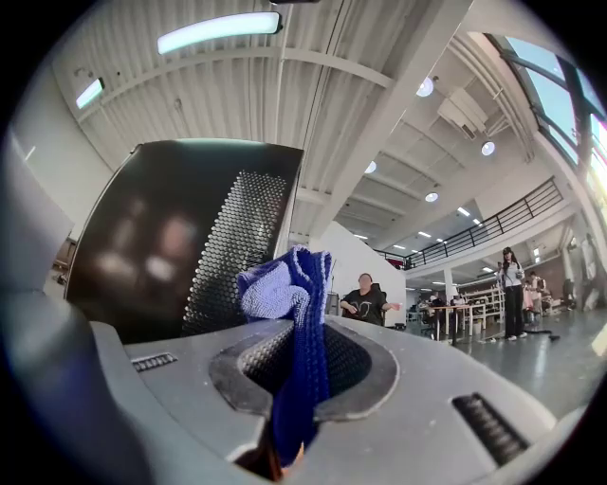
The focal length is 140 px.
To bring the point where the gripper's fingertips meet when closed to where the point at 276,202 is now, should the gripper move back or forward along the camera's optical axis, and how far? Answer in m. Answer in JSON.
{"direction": "forward", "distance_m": 0.048}

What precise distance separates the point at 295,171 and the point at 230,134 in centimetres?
236.9

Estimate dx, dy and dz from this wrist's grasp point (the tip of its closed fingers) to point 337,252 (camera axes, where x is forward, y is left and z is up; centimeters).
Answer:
(414.3, -89.3, -19.2)

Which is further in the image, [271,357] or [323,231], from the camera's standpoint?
[323,231]

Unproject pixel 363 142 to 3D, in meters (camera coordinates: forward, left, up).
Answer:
(1.453, -0.677, 1.235)

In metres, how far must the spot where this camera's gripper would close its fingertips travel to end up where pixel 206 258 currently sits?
0.10

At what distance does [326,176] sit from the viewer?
2.27 metres

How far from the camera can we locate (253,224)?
0.14 metres

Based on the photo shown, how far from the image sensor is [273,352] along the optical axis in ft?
0.23

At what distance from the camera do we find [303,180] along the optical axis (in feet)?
7.92

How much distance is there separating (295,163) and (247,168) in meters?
0.07

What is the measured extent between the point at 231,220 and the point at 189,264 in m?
0.06

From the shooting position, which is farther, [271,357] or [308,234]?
[308,234]

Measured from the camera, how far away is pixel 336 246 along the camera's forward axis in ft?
14.14

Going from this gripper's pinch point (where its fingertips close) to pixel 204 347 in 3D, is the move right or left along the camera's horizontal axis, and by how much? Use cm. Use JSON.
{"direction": "left", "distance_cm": 4.2}

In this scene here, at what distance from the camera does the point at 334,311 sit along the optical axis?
3306 millimetres

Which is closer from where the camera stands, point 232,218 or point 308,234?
point 232,218

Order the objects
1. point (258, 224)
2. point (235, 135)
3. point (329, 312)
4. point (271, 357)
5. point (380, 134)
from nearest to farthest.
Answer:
point (271, 357)
point (258, 224)
point (380, 134)
point (235, 135)
point (329, 312)

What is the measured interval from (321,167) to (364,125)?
0.89 meters

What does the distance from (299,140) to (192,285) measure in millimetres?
2176

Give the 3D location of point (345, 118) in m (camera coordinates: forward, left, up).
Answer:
(1.352, -0.452, 1.500)

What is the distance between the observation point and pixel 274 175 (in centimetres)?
16.8

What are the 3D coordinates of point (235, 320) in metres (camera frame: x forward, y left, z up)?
(0.116, 0.067, -0.072)

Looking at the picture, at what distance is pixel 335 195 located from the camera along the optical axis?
2.41 metres

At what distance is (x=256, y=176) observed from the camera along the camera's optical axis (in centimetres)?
16.1

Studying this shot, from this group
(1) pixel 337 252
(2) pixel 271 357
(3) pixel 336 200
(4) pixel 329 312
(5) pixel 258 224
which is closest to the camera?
(2) pixel 271 357

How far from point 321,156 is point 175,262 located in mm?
2263
